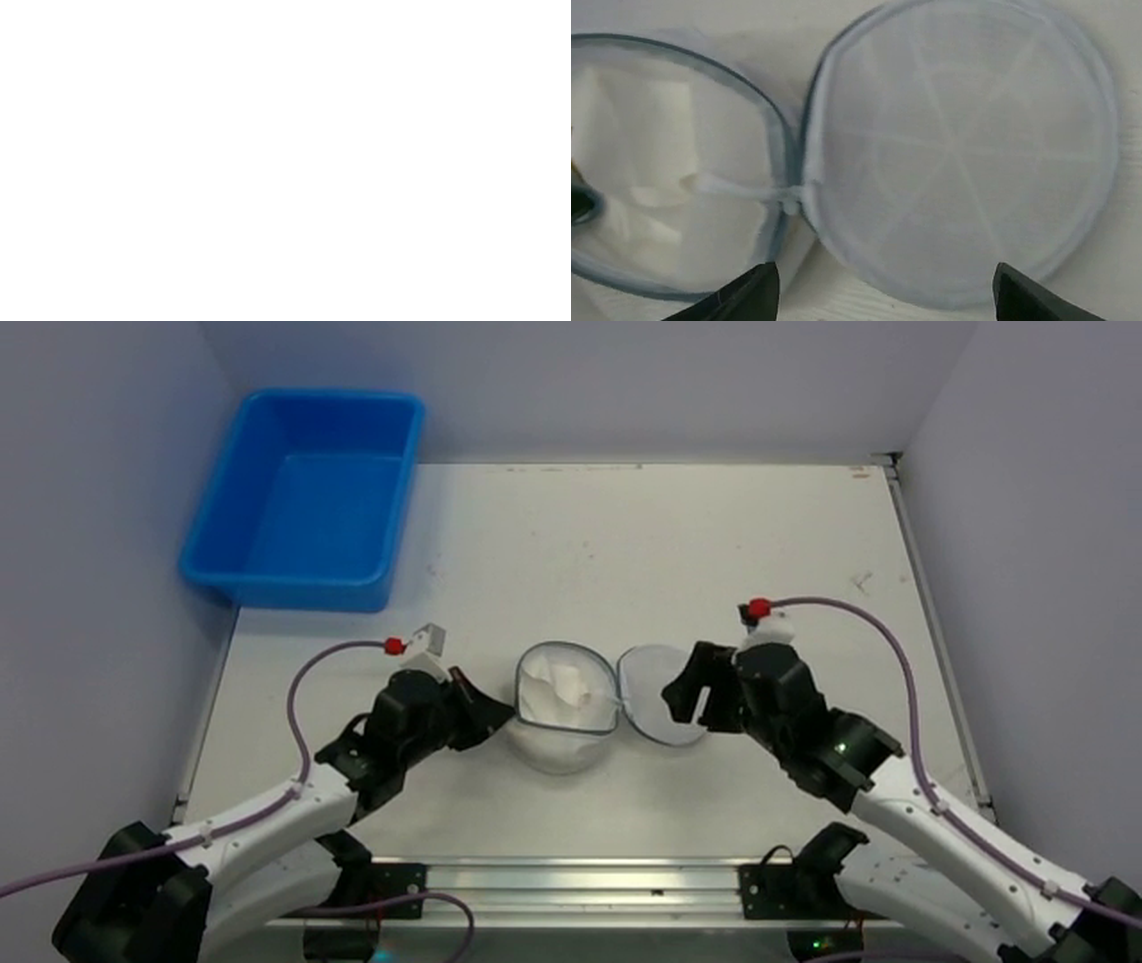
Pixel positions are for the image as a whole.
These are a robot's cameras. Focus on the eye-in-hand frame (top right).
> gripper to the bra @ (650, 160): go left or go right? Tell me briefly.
Left, judging by the image.
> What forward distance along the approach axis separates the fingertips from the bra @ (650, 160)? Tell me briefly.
9.7 cm or so.
